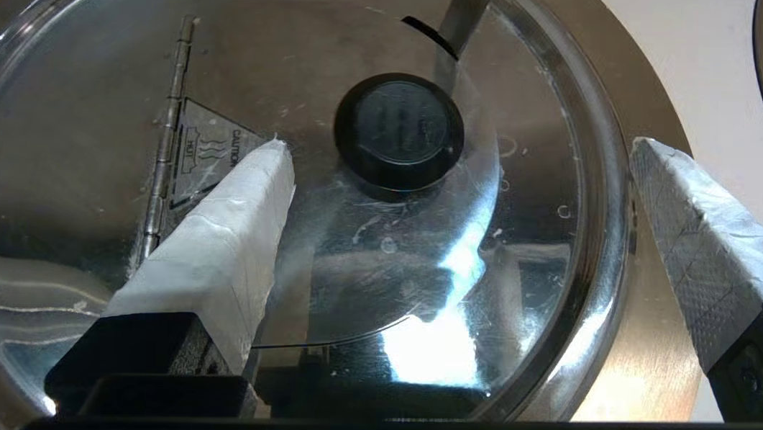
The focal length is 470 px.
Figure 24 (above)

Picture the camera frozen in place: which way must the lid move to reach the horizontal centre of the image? Right.
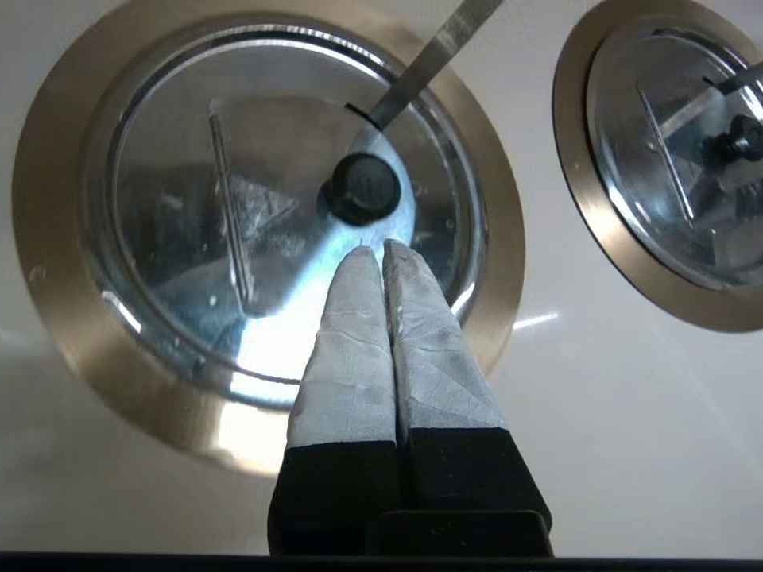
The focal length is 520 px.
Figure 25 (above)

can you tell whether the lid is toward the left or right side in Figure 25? Right.
